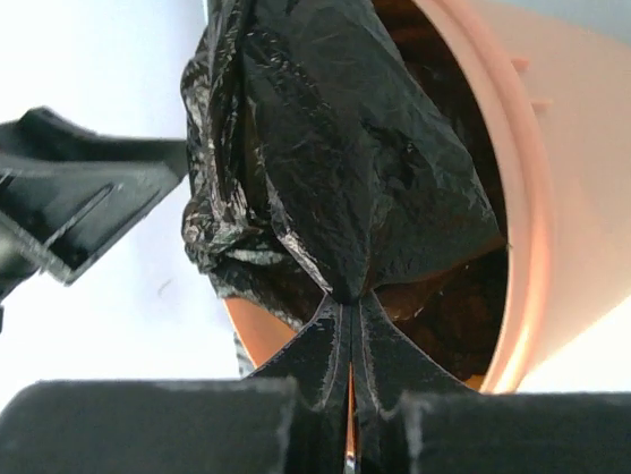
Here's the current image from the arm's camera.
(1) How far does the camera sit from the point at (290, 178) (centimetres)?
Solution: I'd estimate 13.2 cm.
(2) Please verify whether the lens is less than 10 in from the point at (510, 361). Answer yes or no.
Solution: yes
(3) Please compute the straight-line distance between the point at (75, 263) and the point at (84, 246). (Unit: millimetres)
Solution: ~11 mm
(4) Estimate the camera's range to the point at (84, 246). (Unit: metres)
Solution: 0.281 m.
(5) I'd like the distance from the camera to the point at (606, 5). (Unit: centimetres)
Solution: Roughly 32.3 cm.
